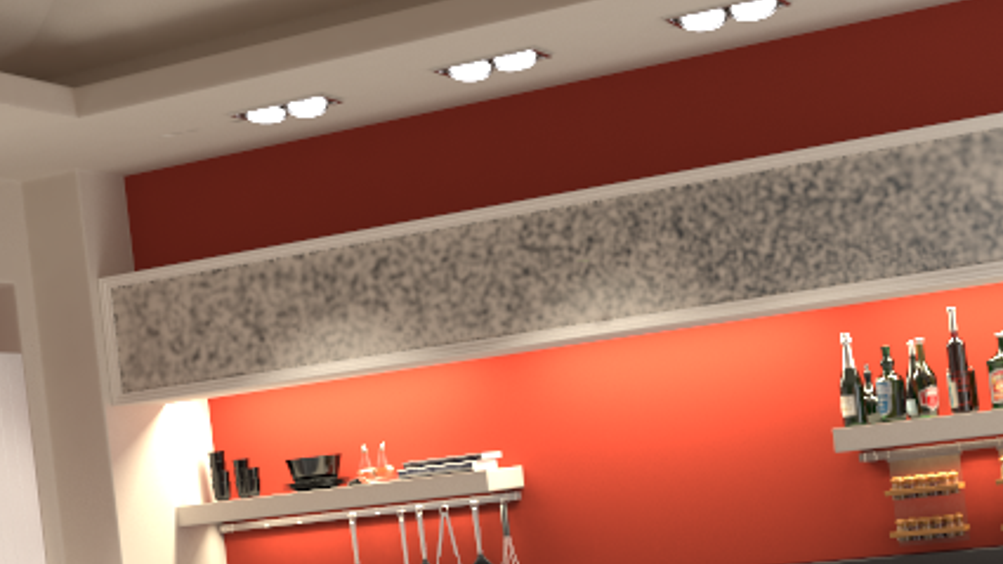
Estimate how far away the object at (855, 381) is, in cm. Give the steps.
Edge pixels: (848, 334), (855, 425)
Actual size ≈ 32.1 cm
Size in pixels = √((855 - 848)² + (425 - 334)²) = 91 px
Focal length ≈ 2090 px
Depth = focal length · actual size / size in pixels = 2090 · 32.1 / 91 = 737.2 cm
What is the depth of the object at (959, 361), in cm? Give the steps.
Edge pixels: (954, 306), (965, 413)
Actual size ≈ 36.8 cm
Size in pixels = √((965 - 954)² + (413 - 306)²) = 108 px
Depth = focal length · actual size / size in pixels = 2090 · 36.8 / 108 = 712.1 cm
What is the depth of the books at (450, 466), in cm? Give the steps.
Edge pixels: (400, 469), (501, 461)
Actual size ≈ 39.4 cm
Size in pixels = √((501 - 400)² + (469 - 461)²) = 101 px
Depth = focal length · actual size / size in pixels = 2090 · 39.4 / 101 = 815.3 cm
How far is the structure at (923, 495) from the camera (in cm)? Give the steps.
Edge pixels: (928, 447), (928, 542)
Actual size ≈ 33.5 cm
Size in pixels = 542 - 447 = 95 px
Depth = focal length · actual size / size in pixels = 2090 · 33.5 / 95 = 737.0 cm
